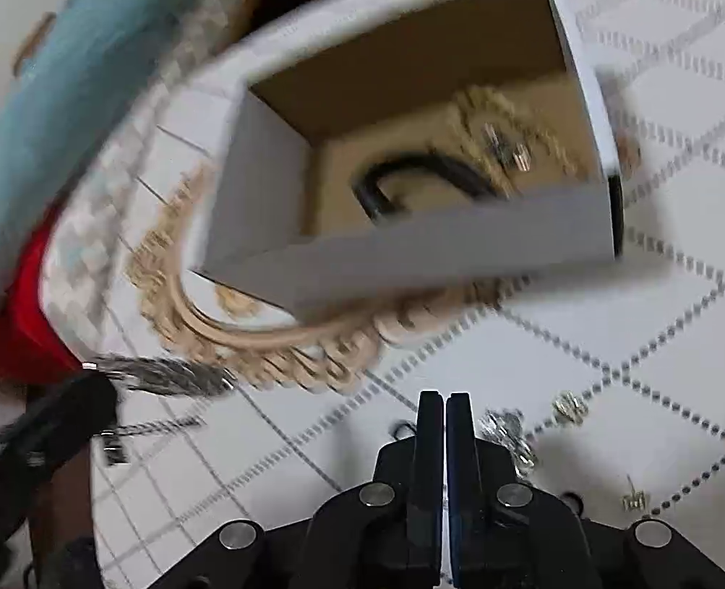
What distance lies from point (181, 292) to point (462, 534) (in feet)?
0.955

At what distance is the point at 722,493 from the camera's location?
0.376 feet

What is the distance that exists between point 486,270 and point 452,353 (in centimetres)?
4.0

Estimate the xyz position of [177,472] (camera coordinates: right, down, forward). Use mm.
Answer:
(-131, 119, 271)

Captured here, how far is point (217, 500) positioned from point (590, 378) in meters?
0.221

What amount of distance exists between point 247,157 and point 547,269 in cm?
16.3

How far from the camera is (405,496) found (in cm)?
8.4

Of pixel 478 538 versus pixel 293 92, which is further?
pixel 293 92

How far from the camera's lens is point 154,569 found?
0.869 feet

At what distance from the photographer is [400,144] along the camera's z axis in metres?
0.242

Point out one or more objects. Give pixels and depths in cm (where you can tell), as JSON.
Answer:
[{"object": "gold earring", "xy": [567, 406], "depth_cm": 16.0}, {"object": "small silver chain", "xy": [508, 429]}]

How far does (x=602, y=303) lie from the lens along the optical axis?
6.42 inches

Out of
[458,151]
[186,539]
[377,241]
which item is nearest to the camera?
[377,241]

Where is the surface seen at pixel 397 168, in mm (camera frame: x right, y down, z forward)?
(16, -63, 215)

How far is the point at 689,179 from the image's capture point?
0.153 meters

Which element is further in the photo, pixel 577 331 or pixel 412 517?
pixel 577 331

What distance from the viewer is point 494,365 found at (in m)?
0.181

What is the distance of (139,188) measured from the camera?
419 mm
